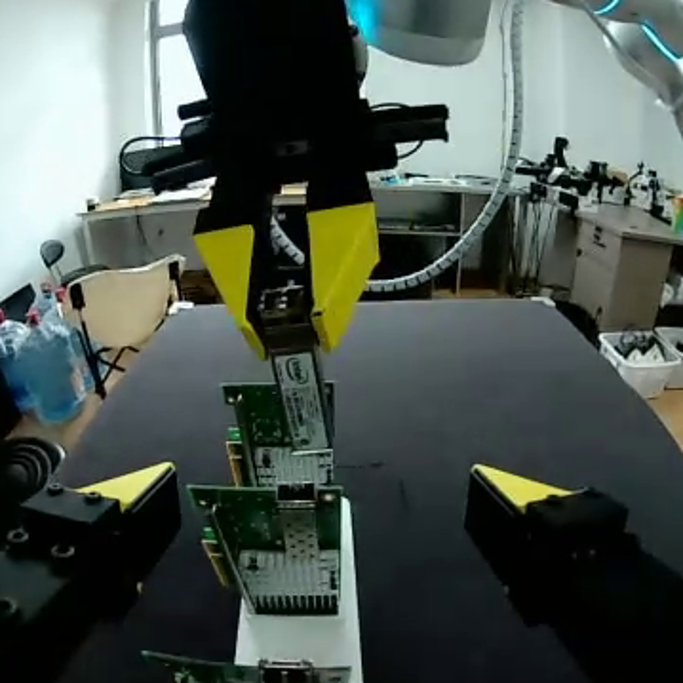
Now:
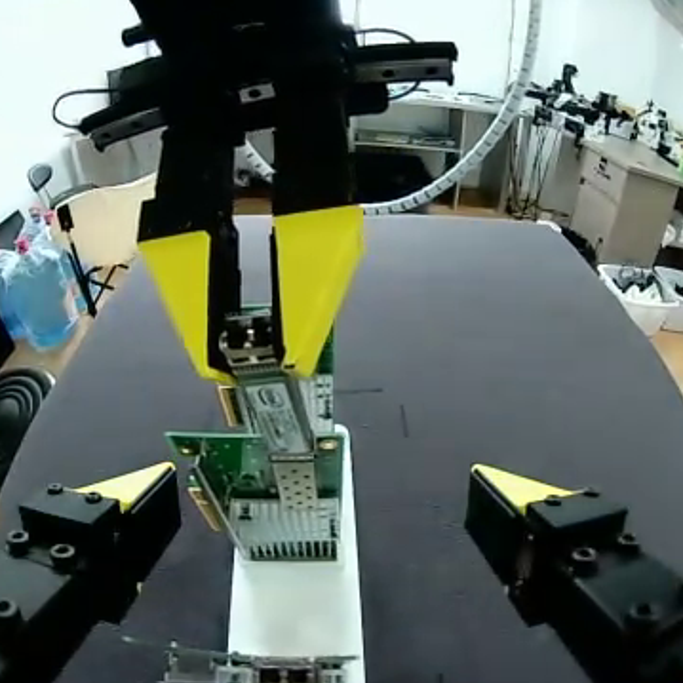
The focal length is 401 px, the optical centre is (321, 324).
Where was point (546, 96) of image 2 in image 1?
[540, 171]
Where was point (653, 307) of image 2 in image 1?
[655, 368]
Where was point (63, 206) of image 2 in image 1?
[75, 285]
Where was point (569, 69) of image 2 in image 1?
[560, 142]
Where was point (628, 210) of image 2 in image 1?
[625, 275]
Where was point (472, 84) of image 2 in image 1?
[469, 167]
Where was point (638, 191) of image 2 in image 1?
[633, 255]
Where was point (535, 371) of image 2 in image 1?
[528, 437]
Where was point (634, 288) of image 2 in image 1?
[635, 352]
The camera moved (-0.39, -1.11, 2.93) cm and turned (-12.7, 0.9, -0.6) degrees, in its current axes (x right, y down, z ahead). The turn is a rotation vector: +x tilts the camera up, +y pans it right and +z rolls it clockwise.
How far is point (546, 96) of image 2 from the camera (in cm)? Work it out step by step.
Same point in image 1: (540, 171)
Lens distortion: too large to triangulate
Estimated depth ≈ 171.3 cm
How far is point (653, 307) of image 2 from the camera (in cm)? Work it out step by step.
Same point in image 1: (655, 368)
Lens distortion: too large to triangulate
Estimated depth ≈ 138.5 cm
